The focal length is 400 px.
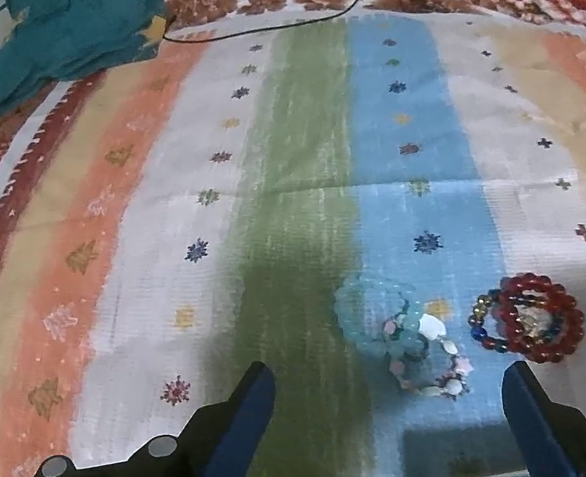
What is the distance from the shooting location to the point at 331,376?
0.250 m

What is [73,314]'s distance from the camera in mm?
313

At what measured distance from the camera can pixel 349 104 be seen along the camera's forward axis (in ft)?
1.421

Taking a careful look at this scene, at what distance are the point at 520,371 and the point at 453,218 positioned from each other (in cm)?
23.8

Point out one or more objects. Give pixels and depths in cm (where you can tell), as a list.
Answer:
- striped cloth (315, 150): 39.0 cm
- pastel shell bracelet (443, 370)

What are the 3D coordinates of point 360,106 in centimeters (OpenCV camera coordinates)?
(7.0, -14.7, 42.8)

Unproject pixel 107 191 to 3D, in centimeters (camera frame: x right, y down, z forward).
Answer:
(-20.2, -5.2, 40.0)

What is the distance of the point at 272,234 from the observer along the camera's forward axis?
1.084ft

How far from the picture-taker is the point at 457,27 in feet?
1.783

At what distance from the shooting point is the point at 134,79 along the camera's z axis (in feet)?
1.823

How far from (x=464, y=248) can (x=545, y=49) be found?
0.443 metres

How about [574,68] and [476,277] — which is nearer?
[476,277]

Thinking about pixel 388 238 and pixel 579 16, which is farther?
pixel 579 16

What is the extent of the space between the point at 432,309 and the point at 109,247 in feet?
0.944

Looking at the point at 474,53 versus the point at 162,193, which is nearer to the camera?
the point at 162,193

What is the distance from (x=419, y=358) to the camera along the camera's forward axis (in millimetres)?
250

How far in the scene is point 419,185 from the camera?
1.124 feet

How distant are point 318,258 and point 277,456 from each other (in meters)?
0.151
